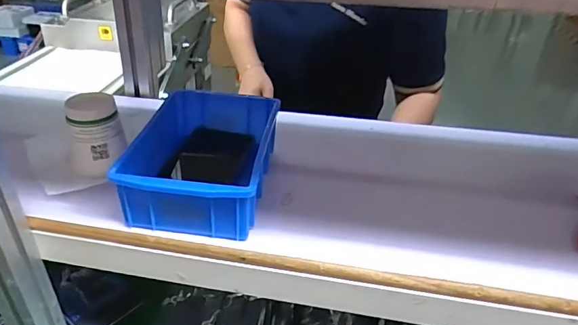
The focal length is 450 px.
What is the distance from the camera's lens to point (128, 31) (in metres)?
0.619

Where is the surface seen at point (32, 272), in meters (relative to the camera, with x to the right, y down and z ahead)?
(-0.261, 0.112, 0.425)

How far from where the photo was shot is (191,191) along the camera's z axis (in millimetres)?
377

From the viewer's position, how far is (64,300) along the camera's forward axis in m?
0.562

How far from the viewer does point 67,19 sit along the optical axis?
5.036ft

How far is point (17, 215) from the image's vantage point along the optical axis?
1.296 feet

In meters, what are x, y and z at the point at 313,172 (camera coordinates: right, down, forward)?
(0.027, 0.013, 0.535)

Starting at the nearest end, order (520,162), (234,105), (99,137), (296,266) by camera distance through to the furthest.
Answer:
(296,266)
(99,137)
(234,105)
(520,162)

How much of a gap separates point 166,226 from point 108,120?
15.2cm

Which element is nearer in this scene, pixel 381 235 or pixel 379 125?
pixel 381 235

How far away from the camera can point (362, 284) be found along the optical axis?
1.316ft

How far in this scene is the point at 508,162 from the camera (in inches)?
23.23

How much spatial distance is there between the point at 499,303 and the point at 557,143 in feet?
0.988

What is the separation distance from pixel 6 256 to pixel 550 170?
611mm

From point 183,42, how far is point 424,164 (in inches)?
43.73

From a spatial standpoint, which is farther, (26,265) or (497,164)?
(497,164)

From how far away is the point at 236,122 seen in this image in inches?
21.17

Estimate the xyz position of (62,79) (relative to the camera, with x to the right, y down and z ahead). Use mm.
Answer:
(-708, -259, 1348)

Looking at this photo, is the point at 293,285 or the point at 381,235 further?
the point at 381,235

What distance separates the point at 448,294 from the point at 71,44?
1.595 metres

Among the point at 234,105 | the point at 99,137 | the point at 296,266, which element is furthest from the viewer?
the point at 234,105

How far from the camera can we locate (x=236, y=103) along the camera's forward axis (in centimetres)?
53.0

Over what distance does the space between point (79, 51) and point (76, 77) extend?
19.8 cm
